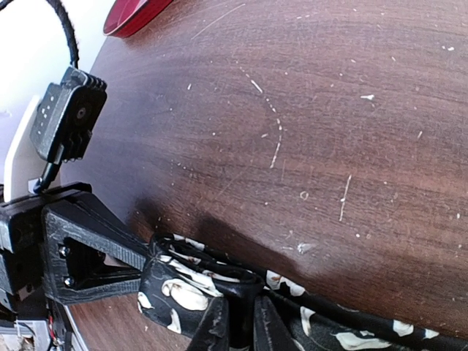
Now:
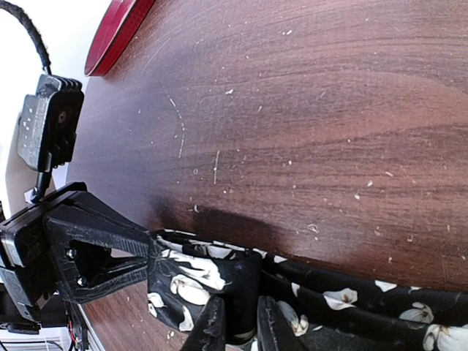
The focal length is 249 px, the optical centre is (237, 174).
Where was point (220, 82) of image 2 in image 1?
[350, 80]
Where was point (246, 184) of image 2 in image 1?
[394, 232]
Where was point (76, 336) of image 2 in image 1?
[57, 334]
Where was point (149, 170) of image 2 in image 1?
[206, 172]
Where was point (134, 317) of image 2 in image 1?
out of view
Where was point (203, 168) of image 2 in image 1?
[320, 194]
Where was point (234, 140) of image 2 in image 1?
[379, 167]
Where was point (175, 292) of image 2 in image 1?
moved
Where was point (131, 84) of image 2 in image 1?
[174, 51]
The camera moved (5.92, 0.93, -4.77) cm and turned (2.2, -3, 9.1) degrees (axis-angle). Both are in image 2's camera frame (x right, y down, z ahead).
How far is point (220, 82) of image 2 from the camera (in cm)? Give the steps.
In image 1: (350, 80)
Lens distortion: too large to triangulate
Estimated depth ≈ 14.5 cm
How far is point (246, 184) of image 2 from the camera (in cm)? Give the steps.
In image 1: (394, 232)
Lens distortion: too large to triangulate
Estimated depth ≈ 11.9 cm
